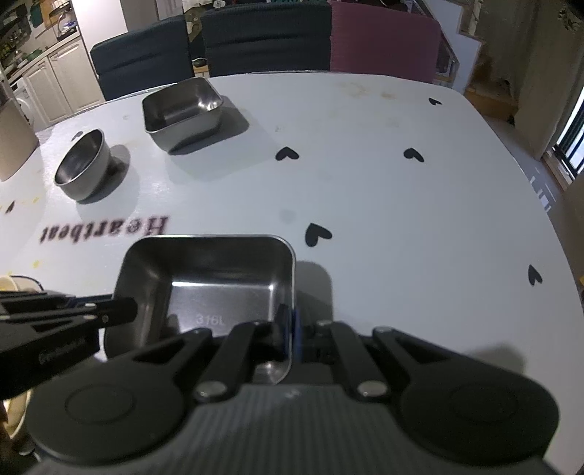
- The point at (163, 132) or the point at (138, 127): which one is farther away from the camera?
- the point at (138, 127)
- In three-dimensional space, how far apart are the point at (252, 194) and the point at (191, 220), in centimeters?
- about 6.9 cm
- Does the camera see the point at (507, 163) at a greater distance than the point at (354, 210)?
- yes
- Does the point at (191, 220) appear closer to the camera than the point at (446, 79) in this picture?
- yes
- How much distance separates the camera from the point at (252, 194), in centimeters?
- about 27.9 cm
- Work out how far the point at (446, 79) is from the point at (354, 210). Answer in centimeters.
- about 216.6 cm
